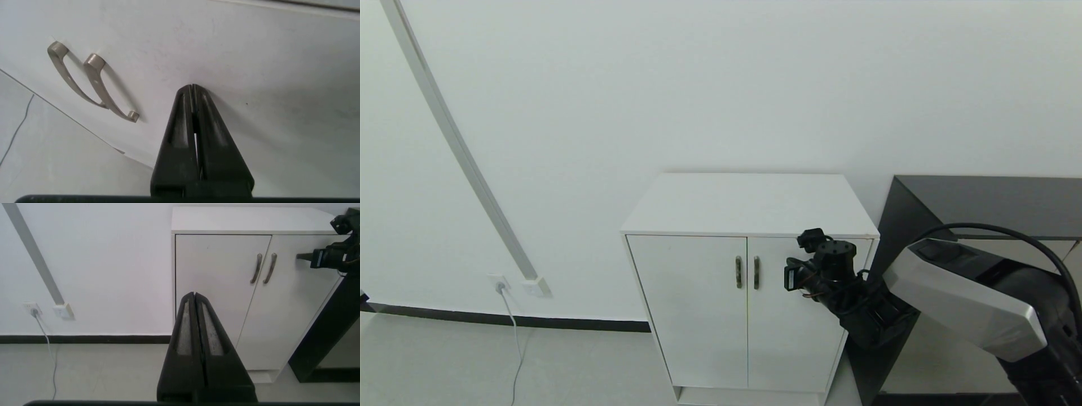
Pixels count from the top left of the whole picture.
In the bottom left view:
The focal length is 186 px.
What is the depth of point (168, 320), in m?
0.945
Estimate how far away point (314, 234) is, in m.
0.430
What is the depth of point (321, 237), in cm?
43.6
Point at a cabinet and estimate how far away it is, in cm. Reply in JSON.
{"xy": [219, 276], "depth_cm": 48.9}
